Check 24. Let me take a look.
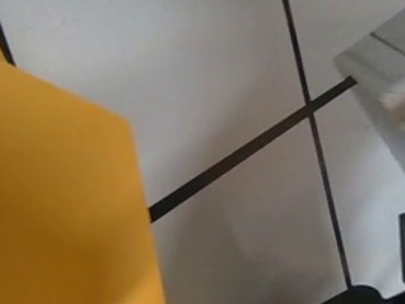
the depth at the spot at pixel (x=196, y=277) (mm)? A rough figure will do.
It's about 154 millimeters away.
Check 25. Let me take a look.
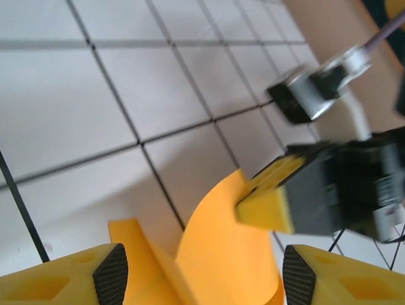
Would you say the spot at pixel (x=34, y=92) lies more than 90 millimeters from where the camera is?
yep
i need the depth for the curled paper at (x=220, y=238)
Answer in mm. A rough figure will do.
It's about 197 millimeters away.
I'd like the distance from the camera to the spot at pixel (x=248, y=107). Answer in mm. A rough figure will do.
About 372 millimeters.
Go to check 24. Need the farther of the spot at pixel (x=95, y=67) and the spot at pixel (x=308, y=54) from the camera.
The spot at pixel (x=308, y=54) is further away.
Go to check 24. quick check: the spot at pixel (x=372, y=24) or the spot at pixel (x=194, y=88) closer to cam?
The nearer one is the spot at pixel (x=194, y=88).
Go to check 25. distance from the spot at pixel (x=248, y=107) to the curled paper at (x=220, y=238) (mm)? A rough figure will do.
~214 millimeters
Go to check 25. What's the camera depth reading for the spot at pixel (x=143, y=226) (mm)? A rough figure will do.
Around 219 millimeters.
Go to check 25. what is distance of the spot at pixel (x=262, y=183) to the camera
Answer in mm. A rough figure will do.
I'd estimate 221 millimeters.
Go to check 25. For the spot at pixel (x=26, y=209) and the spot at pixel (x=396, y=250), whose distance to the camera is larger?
That's the spot at pixel (x=396, y=250).
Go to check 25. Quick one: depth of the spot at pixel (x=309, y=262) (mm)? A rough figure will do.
Around 76 millimeters.
